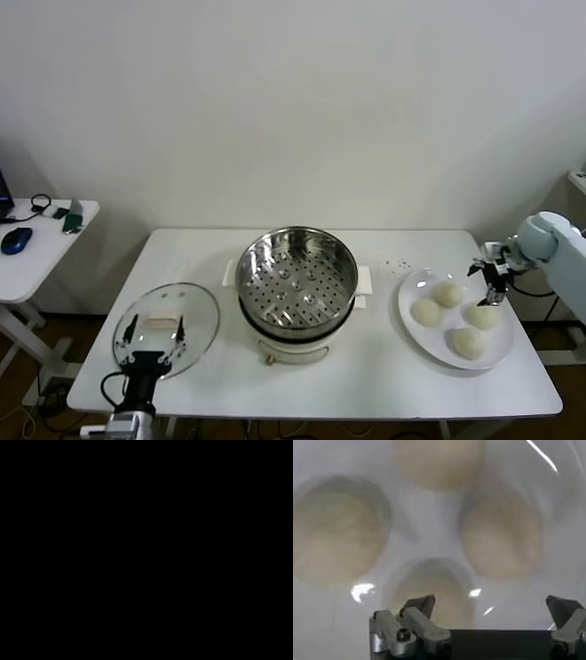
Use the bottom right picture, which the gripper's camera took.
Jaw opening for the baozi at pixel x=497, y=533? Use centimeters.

8.5 cm

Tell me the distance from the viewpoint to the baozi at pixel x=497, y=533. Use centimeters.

30.6 cm

